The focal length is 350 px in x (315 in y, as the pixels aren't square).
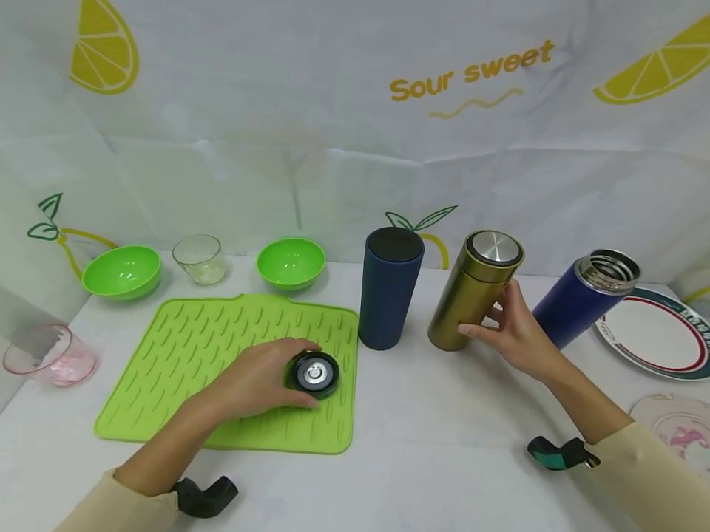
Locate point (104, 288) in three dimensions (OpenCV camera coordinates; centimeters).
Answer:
(-39.4, 3.8, 54.6)

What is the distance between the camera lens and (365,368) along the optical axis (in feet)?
1.619

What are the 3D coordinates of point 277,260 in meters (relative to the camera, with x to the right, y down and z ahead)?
(-0.131, -0.010, 0.587)

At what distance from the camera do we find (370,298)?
1.456 feet

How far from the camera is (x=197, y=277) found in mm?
585

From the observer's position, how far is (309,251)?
0.587 metres

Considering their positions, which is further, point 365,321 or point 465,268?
point 365,321

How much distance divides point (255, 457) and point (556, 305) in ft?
1.391

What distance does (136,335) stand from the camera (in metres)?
0.522

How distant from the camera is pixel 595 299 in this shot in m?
0.392

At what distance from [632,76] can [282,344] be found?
1.741 feet

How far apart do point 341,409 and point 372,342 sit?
0.108 m

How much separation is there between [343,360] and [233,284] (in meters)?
0.244

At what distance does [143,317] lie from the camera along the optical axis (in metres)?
0.546

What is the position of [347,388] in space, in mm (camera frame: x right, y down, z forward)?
(-10, 186, 474)

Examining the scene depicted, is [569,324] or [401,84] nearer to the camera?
[401,84]

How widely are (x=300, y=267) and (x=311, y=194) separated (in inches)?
5.68

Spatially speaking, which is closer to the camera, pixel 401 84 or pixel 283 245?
pixel 401 84

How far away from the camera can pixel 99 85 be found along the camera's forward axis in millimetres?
406

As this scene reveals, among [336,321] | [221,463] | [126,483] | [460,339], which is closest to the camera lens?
[126,483]

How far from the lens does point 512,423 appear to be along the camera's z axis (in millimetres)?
448

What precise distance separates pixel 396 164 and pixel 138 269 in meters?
0.450

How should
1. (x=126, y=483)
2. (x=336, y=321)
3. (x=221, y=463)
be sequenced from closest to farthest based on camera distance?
1. (x=126, y=483)
2. (x=221, y=463)
3. (x=336, y=321)
